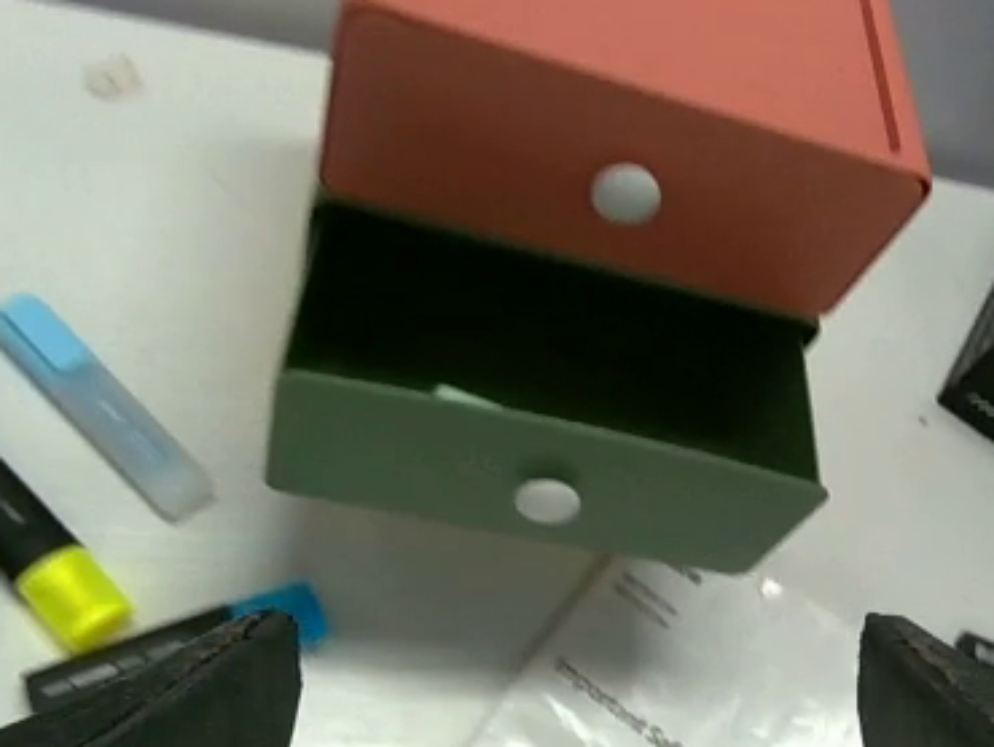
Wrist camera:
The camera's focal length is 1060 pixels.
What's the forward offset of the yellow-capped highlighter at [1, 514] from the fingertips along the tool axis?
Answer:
163 mm
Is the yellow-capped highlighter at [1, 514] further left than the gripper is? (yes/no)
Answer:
yes
